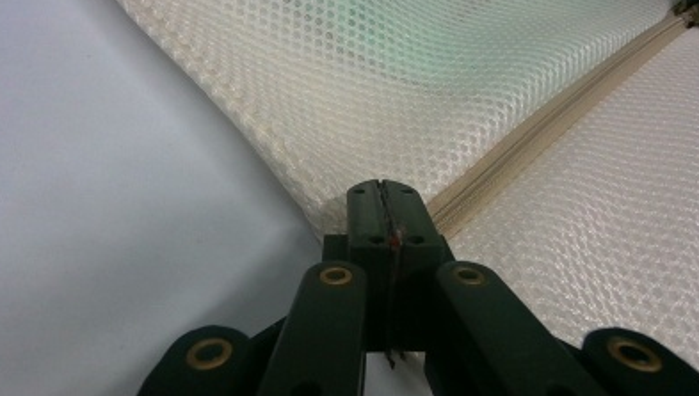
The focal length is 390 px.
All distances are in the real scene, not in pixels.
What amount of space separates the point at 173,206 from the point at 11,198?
0.122 feet

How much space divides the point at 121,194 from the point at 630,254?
0.15 m

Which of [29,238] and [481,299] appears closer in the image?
[481,299]

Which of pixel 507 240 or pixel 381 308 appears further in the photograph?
pixel 507 240

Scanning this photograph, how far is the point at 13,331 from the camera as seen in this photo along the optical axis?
0.08 m

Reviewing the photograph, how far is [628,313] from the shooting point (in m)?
0.11

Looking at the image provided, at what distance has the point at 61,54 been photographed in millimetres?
113

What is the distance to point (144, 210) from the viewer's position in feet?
0.33

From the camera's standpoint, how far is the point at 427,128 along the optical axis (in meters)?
0.12

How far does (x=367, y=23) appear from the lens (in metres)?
0.14

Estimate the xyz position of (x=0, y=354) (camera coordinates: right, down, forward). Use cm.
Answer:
(-7.3, 3.3, 7.9)

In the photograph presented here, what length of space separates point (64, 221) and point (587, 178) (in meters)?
0.16

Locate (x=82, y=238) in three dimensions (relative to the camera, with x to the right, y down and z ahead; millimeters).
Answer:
(-67, 10, 94)

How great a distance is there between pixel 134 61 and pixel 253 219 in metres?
0.07

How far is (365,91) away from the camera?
0.13 meters

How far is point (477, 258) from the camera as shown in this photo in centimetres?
10.4

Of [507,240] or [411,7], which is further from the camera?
[411,7]
